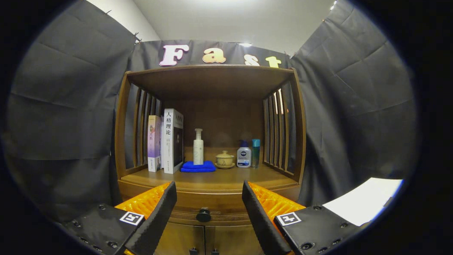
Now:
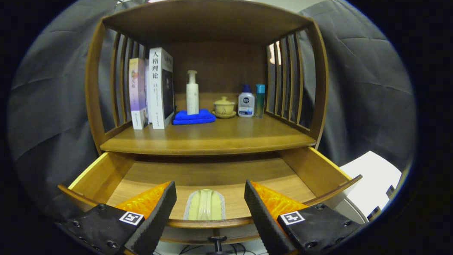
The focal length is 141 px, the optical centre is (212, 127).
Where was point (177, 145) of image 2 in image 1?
[183, 185]
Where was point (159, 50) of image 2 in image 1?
[171, 111]
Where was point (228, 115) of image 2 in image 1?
[228, 166]
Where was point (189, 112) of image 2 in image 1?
[195, 162]
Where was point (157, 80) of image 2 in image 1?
[169, 136]
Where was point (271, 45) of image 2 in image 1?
[266, 99]
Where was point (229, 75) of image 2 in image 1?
[231, 130]
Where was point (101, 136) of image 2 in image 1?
[123, 172]
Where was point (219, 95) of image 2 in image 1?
[221, 149]
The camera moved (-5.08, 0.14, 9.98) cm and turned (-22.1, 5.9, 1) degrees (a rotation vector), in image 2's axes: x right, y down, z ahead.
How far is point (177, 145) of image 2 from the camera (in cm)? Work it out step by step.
Same point in image 1: (183, 185)
Lens distortion: too large to triangulate
Depth by eye ≈ 27.9 cm
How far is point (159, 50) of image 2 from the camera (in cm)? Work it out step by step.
Same point in image 1: (171, 111)
Lens distortion: too large to triangulate
Depth by eye ≈ 30.7 cm
